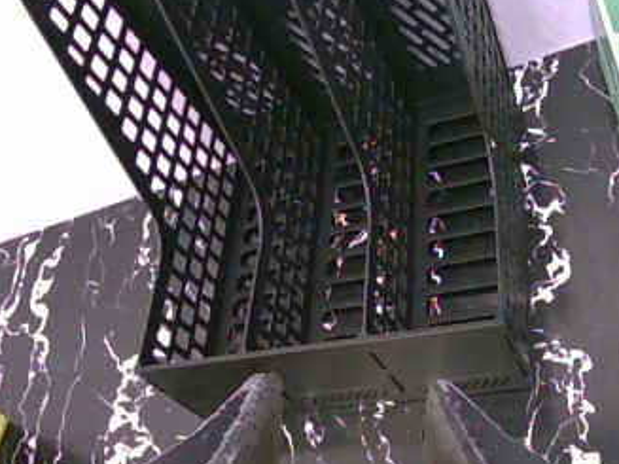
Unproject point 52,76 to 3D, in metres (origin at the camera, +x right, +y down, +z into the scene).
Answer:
(-0.208, -0.124, 0.626)

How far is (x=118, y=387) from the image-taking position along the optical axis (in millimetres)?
619

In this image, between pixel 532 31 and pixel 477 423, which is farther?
pixel 532 31

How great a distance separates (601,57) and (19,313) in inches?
22.39

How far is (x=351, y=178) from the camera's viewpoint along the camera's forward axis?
2.096ft

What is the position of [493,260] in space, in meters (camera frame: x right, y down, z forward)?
(0.133, 0.021, 0.530)

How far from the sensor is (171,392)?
523mm

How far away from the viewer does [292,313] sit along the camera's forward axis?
1.830 ft

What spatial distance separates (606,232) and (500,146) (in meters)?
0.099

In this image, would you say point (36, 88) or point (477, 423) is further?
point (36, 88)

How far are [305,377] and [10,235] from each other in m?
0.456

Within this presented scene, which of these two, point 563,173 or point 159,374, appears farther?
point 563,173

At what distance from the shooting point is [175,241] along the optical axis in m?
0.561

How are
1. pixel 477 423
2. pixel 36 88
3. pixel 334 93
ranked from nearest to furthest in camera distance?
pixel 477 423
pixel 334 93
pixel 36 88

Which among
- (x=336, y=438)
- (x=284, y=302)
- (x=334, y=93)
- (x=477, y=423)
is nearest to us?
(x=477, y=423)

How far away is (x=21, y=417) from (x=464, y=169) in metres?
0.434

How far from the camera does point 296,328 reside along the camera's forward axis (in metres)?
0.555

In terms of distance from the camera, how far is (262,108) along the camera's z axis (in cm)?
59.1

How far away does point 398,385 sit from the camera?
0.478 meters

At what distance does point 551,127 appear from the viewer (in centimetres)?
57.5

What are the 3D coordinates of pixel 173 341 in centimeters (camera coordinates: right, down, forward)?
(-9.8, 8.0, 53.8)

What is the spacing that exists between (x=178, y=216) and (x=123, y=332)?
13.8cm

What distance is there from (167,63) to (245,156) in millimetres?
110
